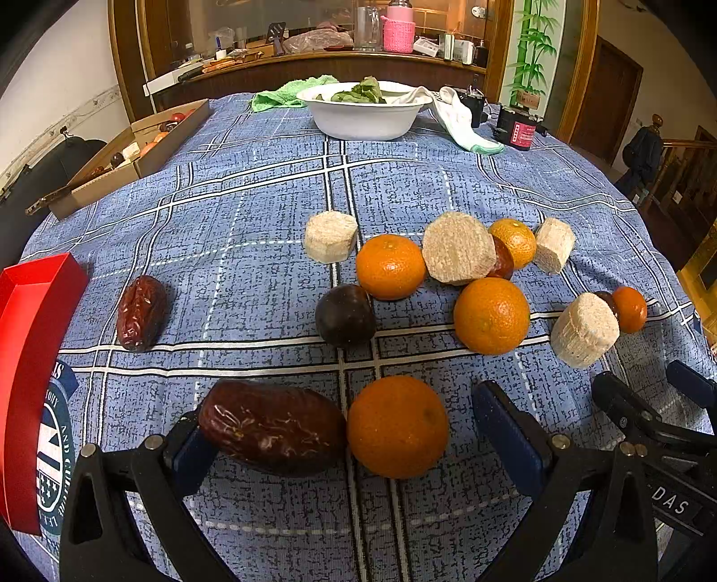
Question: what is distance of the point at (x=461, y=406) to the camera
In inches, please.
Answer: 4.2 in

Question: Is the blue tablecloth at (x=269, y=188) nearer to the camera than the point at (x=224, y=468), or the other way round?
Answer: The point at (x=224, y=468)

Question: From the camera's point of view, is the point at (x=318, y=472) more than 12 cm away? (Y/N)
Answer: N

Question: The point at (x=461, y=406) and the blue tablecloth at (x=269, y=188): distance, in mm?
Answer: 202 mm

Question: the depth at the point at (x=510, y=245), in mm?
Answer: 137 mm

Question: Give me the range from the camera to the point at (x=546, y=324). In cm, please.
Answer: 13.1 cm

